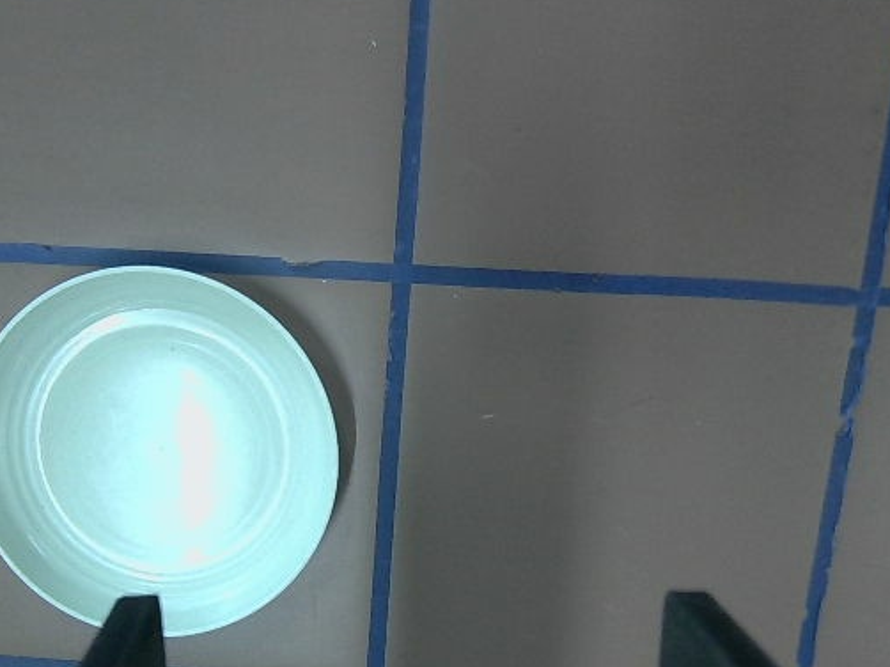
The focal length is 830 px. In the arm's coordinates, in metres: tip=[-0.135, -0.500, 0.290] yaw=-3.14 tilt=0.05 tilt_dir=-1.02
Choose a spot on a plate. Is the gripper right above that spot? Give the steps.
Plate: at (151, 449)
Going straight down, the gripper lands at: (399, 396)
Offset right in the picture ≈ -0.134 m
Offset up in the picture ≈ -0.028 m
Picture right, in the arm's axes = (cos(yaw), sin(yaw)) = (cos(-3.14), sin(-3.14)) = (-1.000, -0.002)
Picture up, in the arm's axes = (-sin(yaw), cos(yaw)) = (0.002, -1.000)
Move = offset right * picture right + offset up * picture up = -0.134 * (-1.000, -0.002) + (-0.028) * (0.002, -1.000) = (0.134, 0.028) m
Target = tip + move = (-0.135, -0.500) + (0.134, 0.028) = (-0.001, -0.472) m
Distance to move = sqrt(0.134^2 + 0.028^2) = 0.137 m
Lined up (within 0.02 m)? 0.137 >= 0.02, so no
